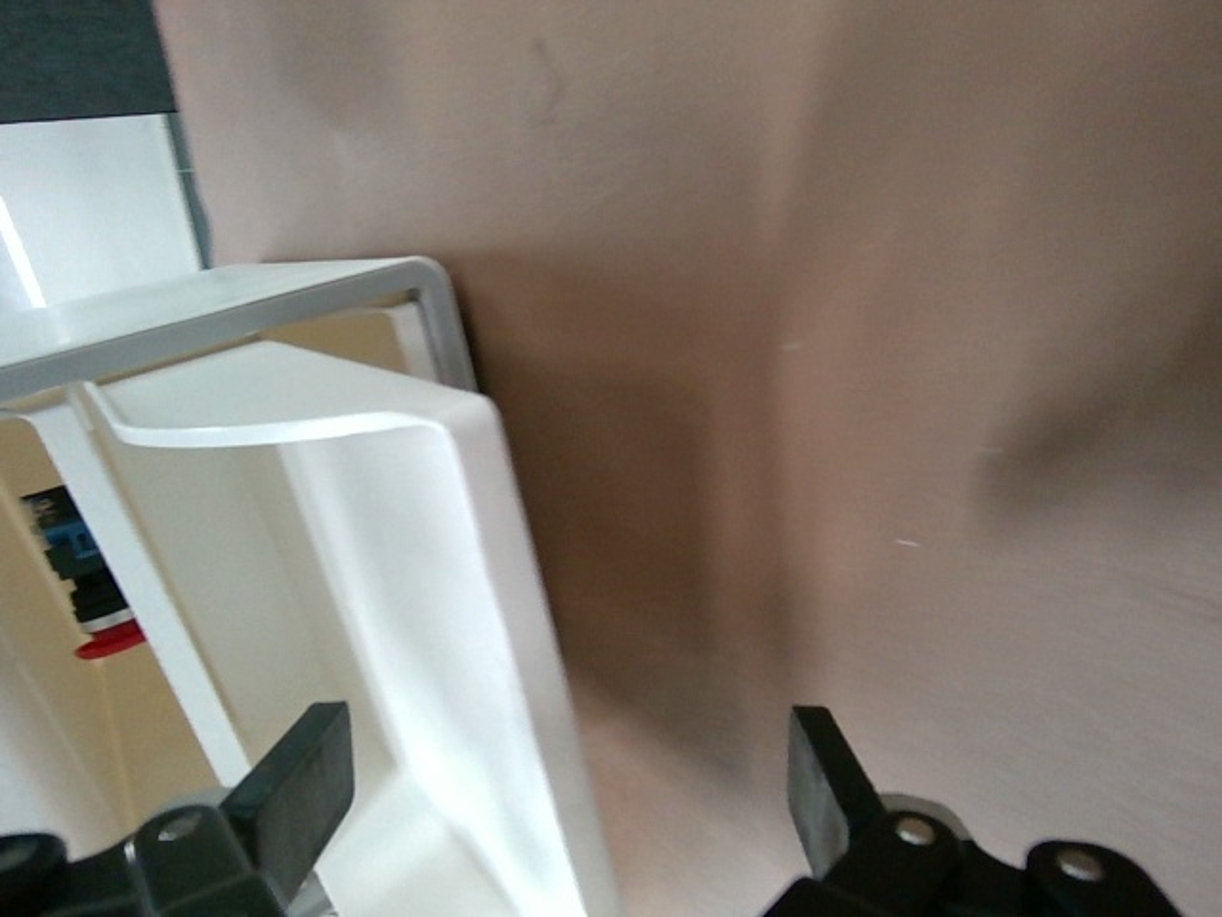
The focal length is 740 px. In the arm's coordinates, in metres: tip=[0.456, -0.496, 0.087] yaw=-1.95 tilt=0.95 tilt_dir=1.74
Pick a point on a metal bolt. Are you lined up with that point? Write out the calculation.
Metal bolt: pixel (1079, 864)
Where the gripper would land, going straight down: (823, 573)
Offset right in the image ~ 0.088 m
Offset up in the image ~ 0.042 m (measured parallel to the ground, though from here the point appears below the landing spot)
Image right, in the arm's axes = (cos(yaw), sin(yaw)) = (cos(-1.95), sin(-1.95)) = (-0.370, -0.929)
Image up, in the arm's axes = (-sin(yaw), cos(yaw)) = (0.929, -0.370)
Move = offset right * image right + offset up * image up = 0.088 * (-0.370, -0.929) + 0.042 * (0.929, -0.370) = (0.006, -0.097) m
New position = tip + move = (0.456, -0.496) + (0.006, -0.097) = (0.462, -0.593) m
Distance to move = sqrt(0.006**2 + (-0.097)**2) = 0.097 m
Lined up (within 0.02 m)? 0.097 >= 0.02, so no
